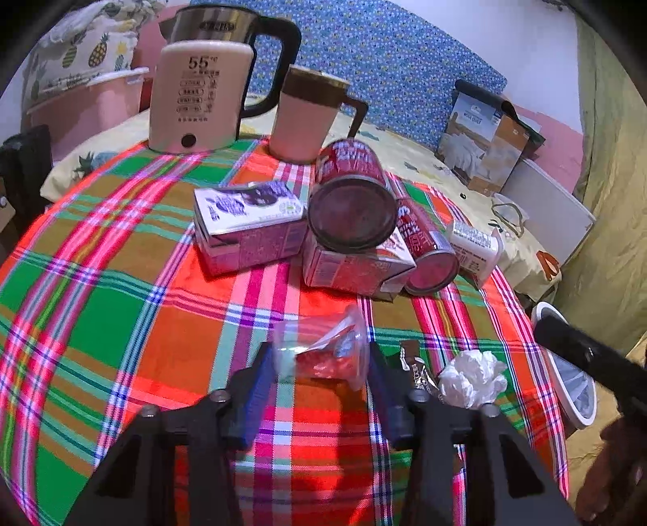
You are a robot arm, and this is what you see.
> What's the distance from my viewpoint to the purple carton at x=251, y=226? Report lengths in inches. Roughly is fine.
5 inches
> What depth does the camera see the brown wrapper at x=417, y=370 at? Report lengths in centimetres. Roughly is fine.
14 centimetres
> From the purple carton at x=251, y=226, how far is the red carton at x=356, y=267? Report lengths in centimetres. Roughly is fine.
7 centimetres
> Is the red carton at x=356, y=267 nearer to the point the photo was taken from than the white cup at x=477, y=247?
yes
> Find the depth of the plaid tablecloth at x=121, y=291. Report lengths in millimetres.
117 millimetres
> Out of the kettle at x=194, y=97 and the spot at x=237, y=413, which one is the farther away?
the kettle at x=194, y=97
